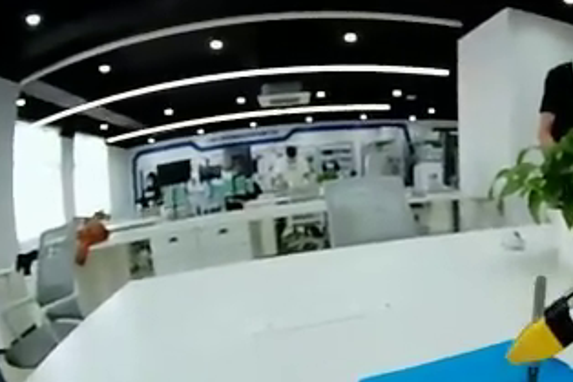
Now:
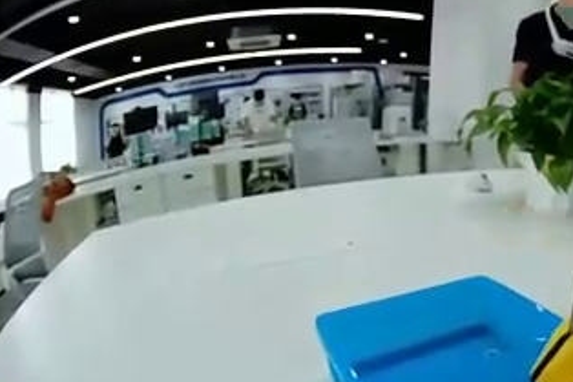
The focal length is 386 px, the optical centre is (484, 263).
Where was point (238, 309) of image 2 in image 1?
[278, 369]
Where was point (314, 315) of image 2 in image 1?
[356, 379]
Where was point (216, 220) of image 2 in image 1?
[251, 276]
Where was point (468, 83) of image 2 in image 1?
[497, 135]
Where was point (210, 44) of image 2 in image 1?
[241, 100]
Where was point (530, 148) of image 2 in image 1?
[560, 205]
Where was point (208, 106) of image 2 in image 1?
[241, 162]
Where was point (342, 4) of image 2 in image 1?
[368, 61]
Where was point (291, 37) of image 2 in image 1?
[320, 94]
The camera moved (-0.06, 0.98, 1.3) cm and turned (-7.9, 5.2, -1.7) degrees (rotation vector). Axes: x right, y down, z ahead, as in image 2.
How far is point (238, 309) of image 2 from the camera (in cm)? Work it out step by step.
Match in image 1: (278, 369)
Lens distortion: too large to triangulate
Depth by eye ≈ 37.6 cm
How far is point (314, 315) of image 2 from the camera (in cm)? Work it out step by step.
Match in image 1: (356, 379)
Lens distortion: too large to triangulate
Depth by eye ≈ 38.4 cm
